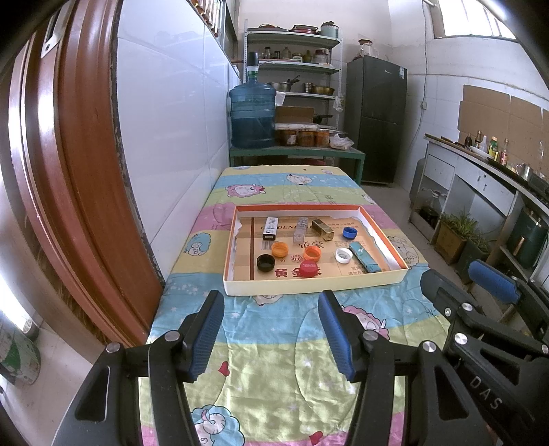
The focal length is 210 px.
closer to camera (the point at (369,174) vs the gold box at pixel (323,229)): the gold box at pixel (323,229)
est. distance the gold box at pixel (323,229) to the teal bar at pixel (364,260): 103 millimeters
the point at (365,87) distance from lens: 1549 millimeters
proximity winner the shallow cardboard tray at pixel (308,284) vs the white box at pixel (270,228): the shallow cardboard tray
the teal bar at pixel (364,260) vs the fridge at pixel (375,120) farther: the fridge
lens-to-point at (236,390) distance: 188 millimeters
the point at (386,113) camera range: 1711 millimeters
